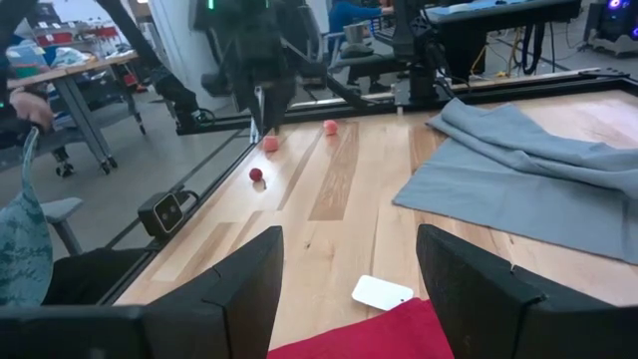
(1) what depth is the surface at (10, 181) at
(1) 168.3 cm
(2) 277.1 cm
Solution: 2
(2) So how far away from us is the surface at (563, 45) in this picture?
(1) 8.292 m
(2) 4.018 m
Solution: 2
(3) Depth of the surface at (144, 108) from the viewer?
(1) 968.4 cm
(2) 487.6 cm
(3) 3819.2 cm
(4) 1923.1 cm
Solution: 2
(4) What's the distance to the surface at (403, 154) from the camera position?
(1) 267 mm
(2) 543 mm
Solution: 2
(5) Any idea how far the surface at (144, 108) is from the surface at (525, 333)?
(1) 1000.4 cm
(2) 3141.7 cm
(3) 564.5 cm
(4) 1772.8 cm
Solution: 3
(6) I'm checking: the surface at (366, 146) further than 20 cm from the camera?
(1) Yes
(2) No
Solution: 1
